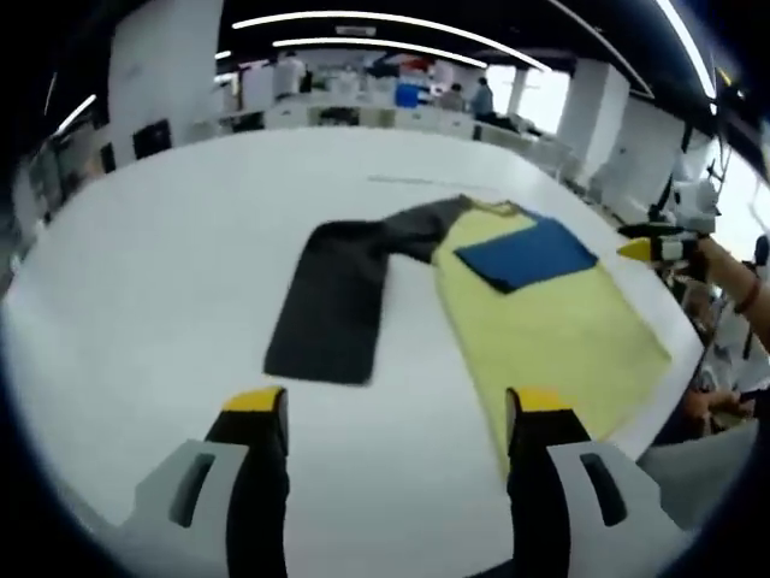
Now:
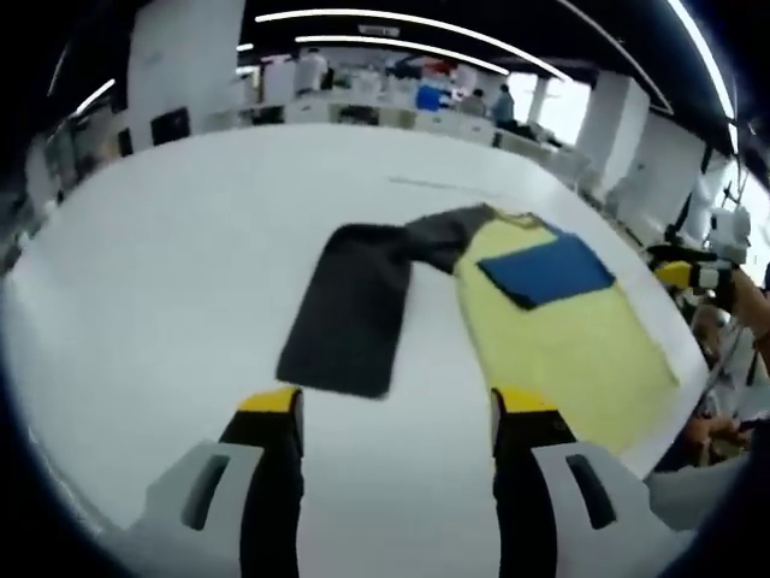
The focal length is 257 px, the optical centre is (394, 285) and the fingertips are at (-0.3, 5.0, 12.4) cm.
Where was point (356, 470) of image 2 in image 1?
[343, 458]
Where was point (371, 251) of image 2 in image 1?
[350, 247]
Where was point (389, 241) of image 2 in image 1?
[367, 237]
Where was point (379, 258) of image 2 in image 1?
[358, 254]
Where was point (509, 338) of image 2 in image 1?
[489, 323]
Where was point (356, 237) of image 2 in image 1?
[336, 235]
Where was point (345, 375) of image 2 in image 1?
[329, 366]
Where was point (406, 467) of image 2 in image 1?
[392, 453]
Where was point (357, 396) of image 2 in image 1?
[342, 384]
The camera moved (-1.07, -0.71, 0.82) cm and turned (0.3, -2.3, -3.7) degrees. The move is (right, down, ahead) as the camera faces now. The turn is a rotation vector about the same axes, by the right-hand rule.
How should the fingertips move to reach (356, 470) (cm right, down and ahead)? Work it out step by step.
Same point in image 1: (343, 458)
Lens distortion: too large to triangulate
Estimated depth ≈ 13.5 cm
Right of the camera ≈ -2.5 cm
Down from the camera ≈ 12.1 cm
From the fingertips = (right, down, depth) - fingertips = (-2.5, 12.1, 13.5) - (-0.3, 5.0, 12.4) = (-2.2, 7.1, 1.1) cm
If I closed now, would that point be between the fingertips? no
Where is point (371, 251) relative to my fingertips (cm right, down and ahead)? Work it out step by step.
Same point in image 1: (350, 247)
Lens distortion: small
Corrected for the turn = (350, 247) rotated by (-0.3, 2.3, 3.7) degrees = (363, 246)
Disparity in x = 363 - 371 = -8 px, too small to triangulate
Estimated depth ≈ 27.4 cm
Right of the camera ≈ -2.6 cm
Down from the camera ≈ -3.8 cm
From the fingertips = (right, down, depth) - fingertips = (-2.6, -3.8, 27.4) - (-0.3, 5.0, 12.4) = (-2.3, -8.8, 15.0) cm
If I closed now, would that point be between the fingertips? no
